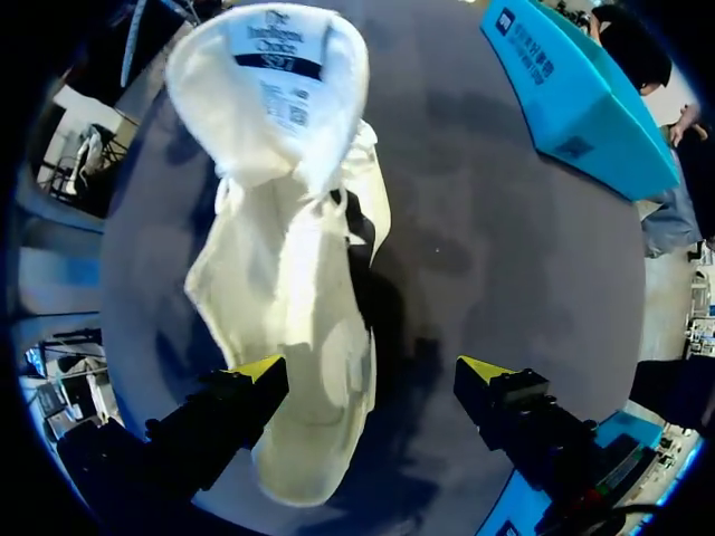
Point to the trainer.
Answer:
(292, 292)

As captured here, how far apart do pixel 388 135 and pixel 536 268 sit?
202mm

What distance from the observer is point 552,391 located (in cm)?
19.2

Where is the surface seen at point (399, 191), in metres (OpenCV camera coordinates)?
(0.024, -0.074, 0.200)

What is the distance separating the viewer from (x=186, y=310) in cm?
18.5

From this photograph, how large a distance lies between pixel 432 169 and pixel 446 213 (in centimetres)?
4.6

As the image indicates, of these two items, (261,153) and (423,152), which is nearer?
(261,153)

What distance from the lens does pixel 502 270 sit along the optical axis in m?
0.198

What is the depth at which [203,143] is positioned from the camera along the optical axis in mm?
64

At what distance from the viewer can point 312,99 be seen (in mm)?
64

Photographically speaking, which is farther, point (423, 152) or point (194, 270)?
point (423, 152)

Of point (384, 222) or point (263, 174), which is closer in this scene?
point (263, 174)

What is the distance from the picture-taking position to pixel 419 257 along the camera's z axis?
0.197m

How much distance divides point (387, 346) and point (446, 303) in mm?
63

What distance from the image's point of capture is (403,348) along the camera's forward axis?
0.192 meters

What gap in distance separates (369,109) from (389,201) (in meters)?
0.111

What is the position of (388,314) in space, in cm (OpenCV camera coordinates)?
(1.3, 3.3, 19.3)

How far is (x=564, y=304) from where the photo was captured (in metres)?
0.199
